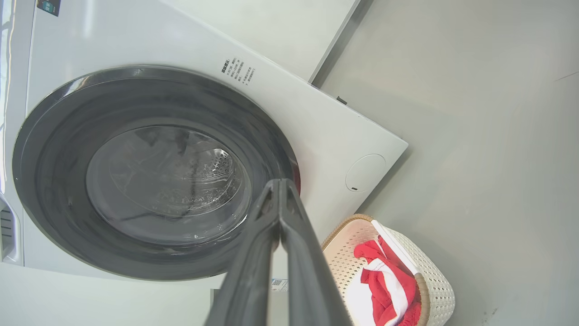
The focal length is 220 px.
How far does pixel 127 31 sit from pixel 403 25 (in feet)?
2.452

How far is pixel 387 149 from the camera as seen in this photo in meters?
0.512

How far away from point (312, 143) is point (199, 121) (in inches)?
8.54

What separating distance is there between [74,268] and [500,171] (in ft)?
2.877

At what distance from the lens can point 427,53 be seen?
1.876ft

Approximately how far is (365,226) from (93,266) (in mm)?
574

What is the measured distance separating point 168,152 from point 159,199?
124mm

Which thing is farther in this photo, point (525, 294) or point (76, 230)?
point (76, 230)

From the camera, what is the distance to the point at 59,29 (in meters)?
0.294

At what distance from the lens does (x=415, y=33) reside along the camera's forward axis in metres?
0.629

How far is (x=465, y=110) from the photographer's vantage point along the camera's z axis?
444mm

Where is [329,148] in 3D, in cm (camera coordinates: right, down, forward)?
(8.5, -6.7, 47.7)

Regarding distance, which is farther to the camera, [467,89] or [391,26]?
[391,26]

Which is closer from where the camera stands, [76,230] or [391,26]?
[76,230]

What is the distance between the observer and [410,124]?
1.824ft

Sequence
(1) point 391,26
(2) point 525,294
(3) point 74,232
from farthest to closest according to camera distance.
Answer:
1. (1) point 391,26
2. (3) point 74,232
3. (2) point 525,294

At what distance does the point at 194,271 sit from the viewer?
54.9 cm

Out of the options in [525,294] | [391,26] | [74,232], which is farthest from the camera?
[391,26]

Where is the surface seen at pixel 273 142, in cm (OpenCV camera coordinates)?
(-3.0, -7.0, 42.1)

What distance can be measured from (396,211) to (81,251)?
67.5 cm

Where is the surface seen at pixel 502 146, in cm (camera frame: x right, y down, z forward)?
(36.2, -5.7, 36.9)

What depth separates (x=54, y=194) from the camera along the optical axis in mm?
383

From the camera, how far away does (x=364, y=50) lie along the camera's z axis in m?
0.845
